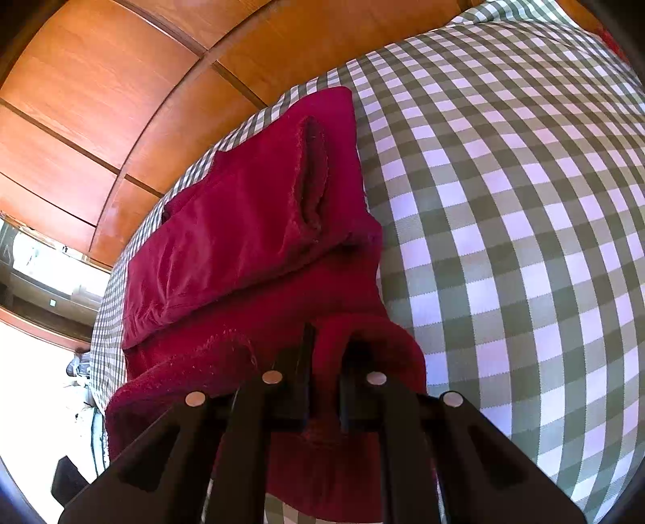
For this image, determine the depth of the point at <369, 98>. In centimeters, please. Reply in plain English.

The camera's distance to the point at <369, 98> comes out to 19.1 cm.

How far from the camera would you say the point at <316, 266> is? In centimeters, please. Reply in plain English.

Measured from the camera, the point at <316, 266> is 15.1 cm away.

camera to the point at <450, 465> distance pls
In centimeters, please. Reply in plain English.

In camera coordinates, the point at <450, 465> has a depth of 4.7 cm.

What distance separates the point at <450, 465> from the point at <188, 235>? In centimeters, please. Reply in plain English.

Taking depth into account, the point at <450, 465> and the point at <188, 235> are 27.3 cm apart.

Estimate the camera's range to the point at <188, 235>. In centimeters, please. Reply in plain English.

Along the camera's viewing axis, the point at <188, 235> is 23.4 cm out.

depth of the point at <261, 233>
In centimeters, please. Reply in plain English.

From where the picture was taken, the point at <261, 233> is about 16.8 cm away.

